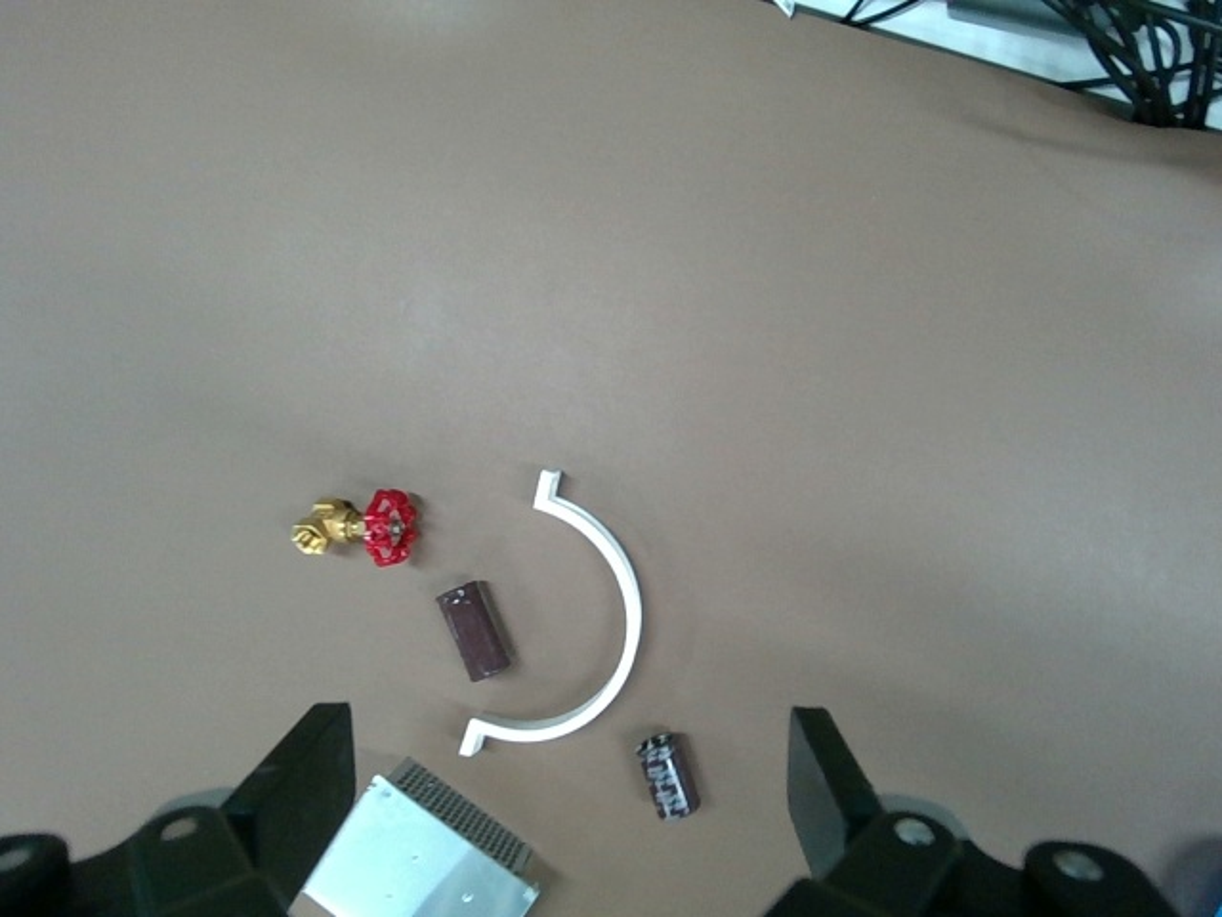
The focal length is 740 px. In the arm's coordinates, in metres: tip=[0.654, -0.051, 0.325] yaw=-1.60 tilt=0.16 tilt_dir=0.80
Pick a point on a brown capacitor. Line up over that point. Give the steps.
Brown capacitor: pixel (464, 606)
Spot straight below the gripper: (661, 568)
Offset right in the picture: about -0.127 m
Offset up in the picture: about -0.022 m
Picture right, in the arm's axes = (cos(yaw), sin(yaw)) = (cos(-1.60), sin(-1.60)) = (-0.029, -1.000)
Picture up, in the arm's axes = (-sin(yaw), cos(yaw)) = (1.000, -0.029)
Move = offset right * picture right + offset up * picture up = -0.127 * (-0.029, -1.000) + (-0.022) * (1.000, -0.029) = (-0.018, 0.128) m
Goal = tip + move = (0.654, -0.051) + (-0.018, 0.128) = (0.636, 0.077) m
Distance to move = sqrt((-0.018)^2 + 0.128^2) = 0.129 m
Lined up already (within 0.02 m)? 0.129 >= 0.02, so no
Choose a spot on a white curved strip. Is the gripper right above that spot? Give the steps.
White curved strip: pixel (485, 726)
Spot straight below the gripper: (661, 568)
Offset right in the picture: about -0.116 m
Offset up in the picture: about -0.101 m
Picture right, in the arm's axes = (cos(yaw), sin(yaw)) = (cos(-1.60), sin(-1.60)) = (-0.029, -1.000)
Picture up, in the arm's axes = (-sin(yaw), cos(yaw)) = (1.000, -0.029)
Move = offset right * picture right + offset up * picture up = -0.116 * (-0.029, -1.000) + (-0.101) * (1.000, -0.029) = (-0.098, 0.119) m
Goal = tip + move = (0.654, -0.051) + (-0.098, 0.119) = (0.556, 0.068) m
Distance to move = sqrt((-0.098)^2 + 0.119^2) = 0.154 m
Lined up (within 0.02 m)? 0.154 >= 0.02, so no
